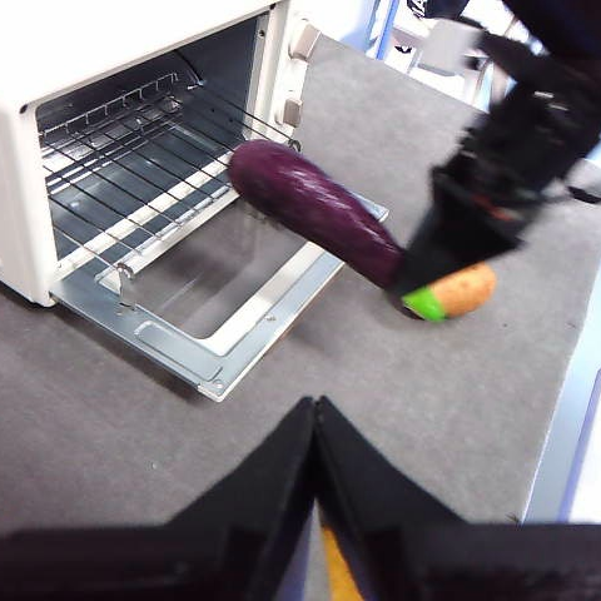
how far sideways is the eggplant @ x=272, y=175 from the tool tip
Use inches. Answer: Left 1.1 inches
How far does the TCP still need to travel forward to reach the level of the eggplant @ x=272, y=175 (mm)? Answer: 272 millimeters
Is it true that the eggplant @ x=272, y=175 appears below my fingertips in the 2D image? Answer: No
